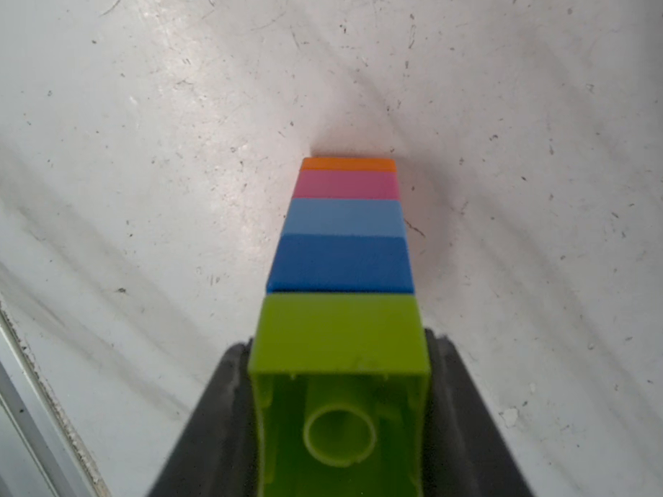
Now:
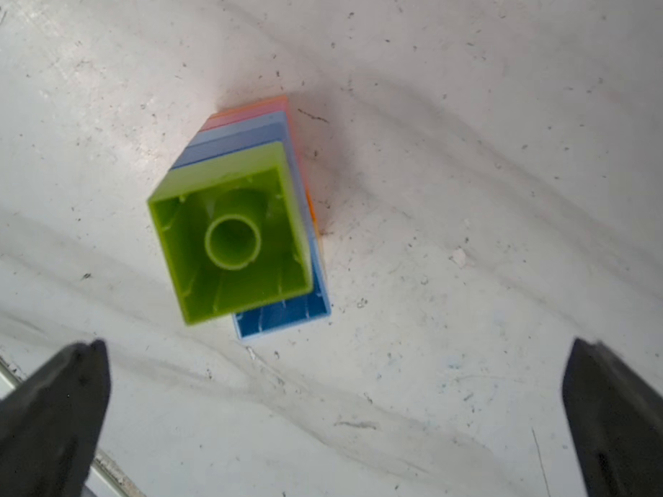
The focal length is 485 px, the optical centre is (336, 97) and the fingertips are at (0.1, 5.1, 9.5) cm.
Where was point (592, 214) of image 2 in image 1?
out of view
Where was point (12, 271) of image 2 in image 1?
[49, 258]
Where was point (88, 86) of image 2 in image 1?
[182, 108]
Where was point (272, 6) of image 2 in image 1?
[409, 97]
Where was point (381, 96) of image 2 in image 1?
[493, 232]
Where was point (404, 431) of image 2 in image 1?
out of view
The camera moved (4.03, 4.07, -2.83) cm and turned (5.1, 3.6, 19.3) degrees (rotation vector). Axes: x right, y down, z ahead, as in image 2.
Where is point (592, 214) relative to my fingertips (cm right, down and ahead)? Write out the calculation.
In image 1: out of view, so can't triangulate
Depth by eye: about 21.7 cm
Right of the camera: about 11.5 cm
Down from the camera: about 4.9 cm
Offset = (right, down, depth) - fingertips = (11.5, 4.9, 21.7) - (0.1, 5.1, 9.5) = (11.4, -0.2, 12.2) cm
Between the fingers? no
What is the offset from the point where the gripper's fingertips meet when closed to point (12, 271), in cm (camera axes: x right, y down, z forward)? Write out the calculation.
In image 1: (49, 258)
Lens distortion: small
Without the rotation = (49, 258) rotated by (-5.1, -3.6, -19.3) degrees = (77, 414)
Shift in y = 414 - 271 = 143 px
Pixels from centre = 414 - 97 = 317 px
Depth = (focal length * move down - pixels from centre * move ahead) / shift = (485 * 4.07 - 317 * (-2.83)) / 143 = (1973.95 - (-897.11)) / 143 = 2871.06 / 143 = 20.1 cm
Right of the camera: about -13.4 cm
Down from the camera: about 6.7 cm
Offset = (right, down, depth) - fingertips = (-13.4, 6.7, 20.1) - (0.1, 5.1, 9.5) = (-13.5, 1.6, 10.6) cm
Between the fingers? no
